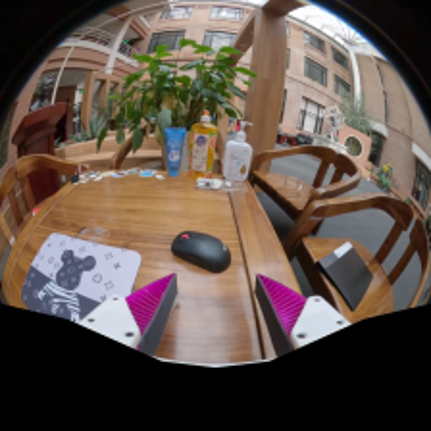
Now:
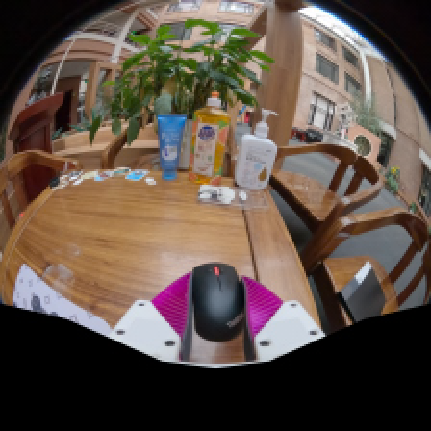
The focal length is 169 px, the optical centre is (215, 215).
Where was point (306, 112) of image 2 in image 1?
[297, 117]
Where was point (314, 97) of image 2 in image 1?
[304, 101]
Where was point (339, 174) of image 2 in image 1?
[322, 172]
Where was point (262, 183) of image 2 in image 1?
[243, 176]
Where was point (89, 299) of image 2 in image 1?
[123, 242]
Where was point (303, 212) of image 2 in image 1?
[285, 205]
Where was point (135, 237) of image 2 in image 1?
[155, 208]
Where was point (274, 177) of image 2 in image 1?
[260, 178]
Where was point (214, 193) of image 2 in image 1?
[207, 182]
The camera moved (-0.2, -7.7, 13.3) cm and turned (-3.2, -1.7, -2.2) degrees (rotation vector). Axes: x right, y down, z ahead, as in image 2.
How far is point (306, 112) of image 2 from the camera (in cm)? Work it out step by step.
Same point in image 1: (297, 117)
Lens distortion: too large to triangulate
Estimated depth ≈ 520.4 cm
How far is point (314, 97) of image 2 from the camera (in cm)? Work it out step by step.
Same point in image 1: (304, 101)
Lens distortion: too large to triangulate
Estimated depth ≈ 469.6 cm
